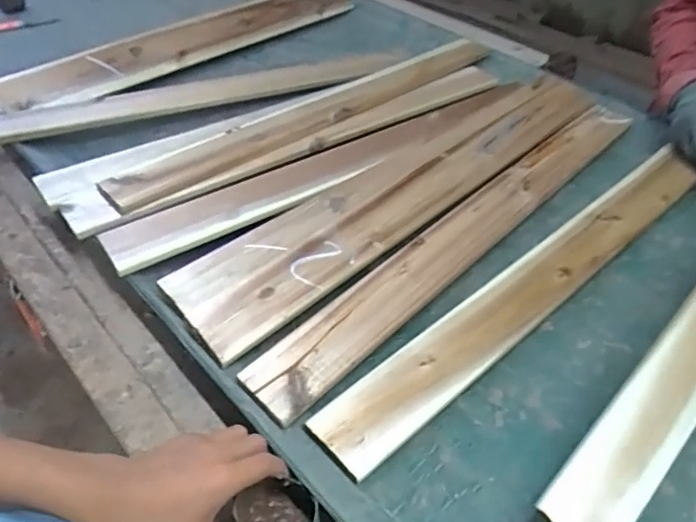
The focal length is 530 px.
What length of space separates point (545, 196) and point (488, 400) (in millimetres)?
311

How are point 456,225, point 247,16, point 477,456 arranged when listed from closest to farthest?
point 477,456
point 456,225
point 247,16

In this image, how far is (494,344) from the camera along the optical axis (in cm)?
53.2

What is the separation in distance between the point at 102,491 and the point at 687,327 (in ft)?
1.634

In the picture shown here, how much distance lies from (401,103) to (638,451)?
2.003ft

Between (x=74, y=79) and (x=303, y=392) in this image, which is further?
(x=74, y=79)

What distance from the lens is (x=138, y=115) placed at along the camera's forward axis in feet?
2.836

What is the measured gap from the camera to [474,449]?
0.486 metres

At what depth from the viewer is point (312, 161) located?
0.743 metres

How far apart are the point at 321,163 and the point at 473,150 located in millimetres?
214

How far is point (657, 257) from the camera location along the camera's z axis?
65.2 cm

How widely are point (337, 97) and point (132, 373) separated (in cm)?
50.9

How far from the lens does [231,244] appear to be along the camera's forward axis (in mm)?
621

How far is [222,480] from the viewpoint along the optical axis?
393 mm

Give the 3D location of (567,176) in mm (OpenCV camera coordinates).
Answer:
(304, -118, 729)

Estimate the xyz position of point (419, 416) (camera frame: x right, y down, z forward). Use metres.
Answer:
(0.065, 0.140, 0.481)

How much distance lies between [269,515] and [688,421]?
1.202ft

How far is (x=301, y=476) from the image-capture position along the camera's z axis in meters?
0.431

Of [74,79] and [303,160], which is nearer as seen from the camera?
[303,160]

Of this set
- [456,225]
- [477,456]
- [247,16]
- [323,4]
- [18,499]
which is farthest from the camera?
[323,4]

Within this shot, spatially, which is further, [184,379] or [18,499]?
[184,379]

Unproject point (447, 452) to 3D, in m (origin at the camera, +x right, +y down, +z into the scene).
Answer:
(0.090, 0.174, 0.484)

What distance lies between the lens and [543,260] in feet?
2.016
